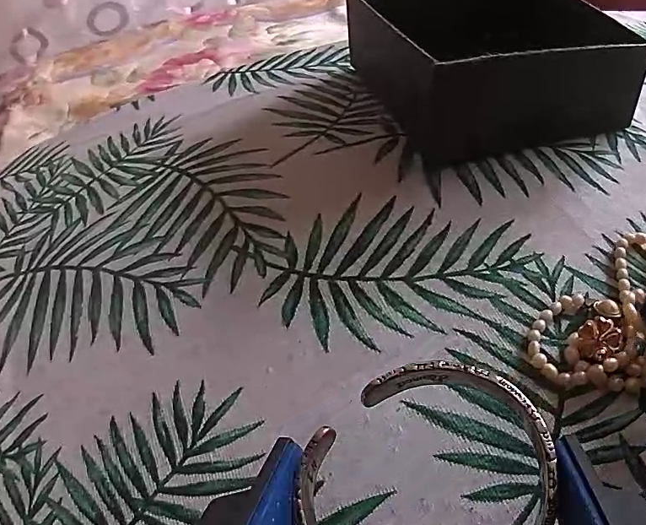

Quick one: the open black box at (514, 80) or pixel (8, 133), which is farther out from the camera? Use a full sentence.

Of pixel (8, 133) and the open black box at (514, 80), the more remote from the camera is pixel (8, 133).

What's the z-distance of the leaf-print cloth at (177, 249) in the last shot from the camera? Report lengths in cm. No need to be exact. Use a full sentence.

Seen from the camera, the leaf-print cloth at (177, 249) in the last shot lies at a depth of 23 cm.

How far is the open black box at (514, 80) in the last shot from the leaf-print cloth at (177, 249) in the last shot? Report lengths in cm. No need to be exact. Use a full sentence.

A string stretched from the open black box at (514, 80) in the last shot to the leaf-print cloth at (177, 249) in the last shot would measure 17 cm.

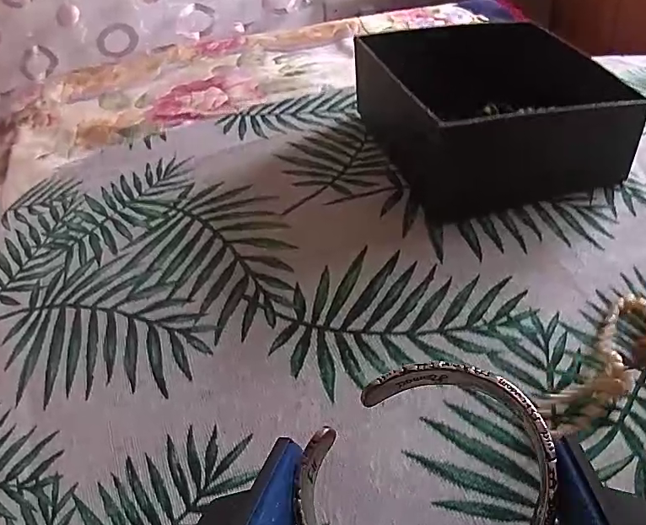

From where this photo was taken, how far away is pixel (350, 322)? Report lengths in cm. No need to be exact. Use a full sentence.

In this image, the depth of pixel (350, 322) is roughly 21 cm.

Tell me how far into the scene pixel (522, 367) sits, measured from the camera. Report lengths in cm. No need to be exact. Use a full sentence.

Seen from the camera, pixel (522, 367) lies at a depth of 19 cm.

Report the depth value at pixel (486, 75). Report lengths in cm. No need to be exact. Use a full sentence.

The distance between the lens and pixel (486, 75) is 32 cm.

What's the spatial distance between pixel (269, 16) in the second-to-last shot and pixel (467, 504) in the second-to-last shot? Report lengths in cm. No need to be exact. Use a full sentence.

The estimated distance from pixel (467, 504) in the second-to-last shot to pixel (269, 16) in the second-to-last shot is 130 cm.

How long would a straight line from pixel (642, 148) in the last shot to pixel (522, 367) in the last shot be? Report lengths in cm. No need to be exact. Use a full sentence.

distance from pixel (642, 148) in the last shot to pixel (522, 367) in the last shot is roughly 20 cm

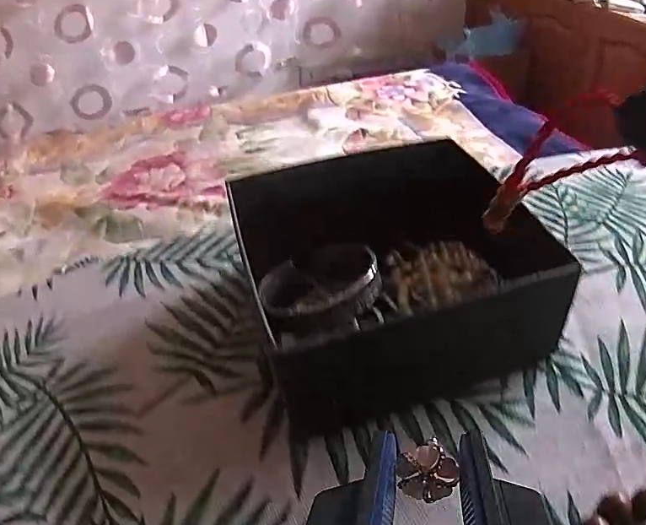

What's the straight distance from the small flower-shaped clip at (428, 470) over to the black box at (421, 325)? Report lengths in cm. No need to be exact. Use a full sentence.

The 3D distance between the small flower-shaped clip at (428, 470) and the black box at (421, 325) comes to 7 cm.

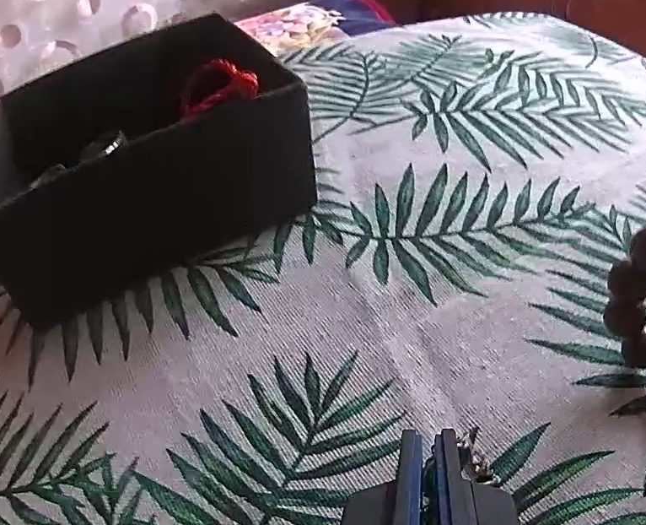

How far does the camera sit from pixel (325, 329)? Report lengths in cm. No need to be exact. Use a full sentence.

Pixel (325, 329) lies at roughly 17 cm from the camera.

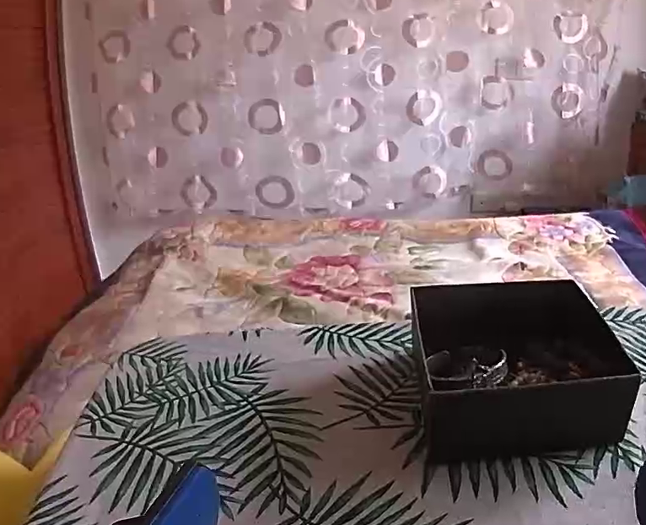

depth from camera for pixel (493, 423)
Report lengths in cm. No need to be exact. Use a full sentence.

The estimated depth of pixel (493, 423) from the camera is 27 cm.

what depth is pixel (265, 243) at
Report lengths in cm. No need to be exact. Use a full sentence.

The estimated depth of pixel (265, 243) from the camera is 142 cm.

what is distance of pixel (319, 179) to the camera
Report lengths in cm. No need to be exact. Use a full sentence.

Measured from the camera, pixel (319, 179) is 216 cm away.

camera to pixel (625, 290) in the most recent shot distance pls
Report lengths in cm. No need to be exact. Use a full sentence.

From where the picture was taken, pixel (625, 290) in the most recent shot is about 103 cm away.

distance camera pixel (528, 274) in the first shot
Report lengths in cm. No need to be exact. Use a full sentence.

The camera is separated from pixel (528, 274) in the first shot by 19 cm.

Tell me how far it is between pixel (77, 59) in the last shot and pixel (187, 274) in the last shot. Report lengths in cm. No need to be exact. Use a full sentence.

The Euclidean distance from pixel (77, 59) in the last shot to pixel (187, 274) in the last shot measures 139 cm.

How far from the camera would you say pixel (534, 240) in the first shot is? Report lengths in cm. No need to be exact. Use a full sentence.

Pixel (534, 240) in the first shot has a depth from the camera of 20 cm.

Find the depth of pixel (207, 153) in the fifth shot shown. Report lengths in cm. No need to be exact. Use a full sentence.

Looking through the camera, pixel (207, 153) in the fifth shot shown is about 213 cm away.

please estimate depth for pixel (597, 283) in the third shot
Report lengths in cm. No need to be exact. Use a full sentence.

The depth of pixel (597, 283) in the third shot is 26 cm.

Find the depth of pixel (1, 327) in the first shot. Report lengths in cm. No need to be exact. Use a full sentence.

The image puts pixel (1, 327) in the first shot at a depth of 21 cm.

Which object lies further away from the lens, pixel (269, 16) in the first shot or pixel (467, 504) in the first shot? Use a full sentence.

Between pixel (269, 16) in the first shot and pixel (467, 504) in the first shot, the more distant from the lens is pixel (269, 16) in the first shot.

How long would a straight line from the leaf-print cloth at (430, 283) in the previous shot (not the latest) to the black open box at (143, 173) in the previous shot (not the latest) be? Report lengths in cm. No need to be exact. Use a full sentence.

As the crow flies, the leaf-print cloth at (430, 283) in the previous shot (not the latest) to the black open box at (143, 173) in the previous shot (not the latest) is 11 cm.

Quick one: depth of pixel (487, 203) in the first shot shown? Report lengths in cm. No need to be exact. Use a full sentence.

Relative to the camera, pixel (487, 203) in the first shot shown sits at a depth of 22 cm.

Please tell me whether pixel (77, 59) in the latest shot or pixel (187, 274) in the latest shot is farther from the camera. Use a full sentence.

Comparing pixel (77, 59) in the latest shot with pixel (187, 274) in the latest shot, the object at greater depth is pixel (77, 59) in the latest shot.

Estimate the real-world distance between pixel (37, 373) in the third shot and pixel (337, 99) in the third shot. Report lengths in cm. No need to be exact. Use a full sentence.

The distance of pixel (37, 373) in the third shot from pixel (337, 99) in the third shot is about 117 cm.

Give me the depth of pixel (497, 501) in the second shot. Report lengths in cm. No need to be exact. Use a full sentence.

The camera depth at pixel (497, 501) in the second shot is 15 cm.

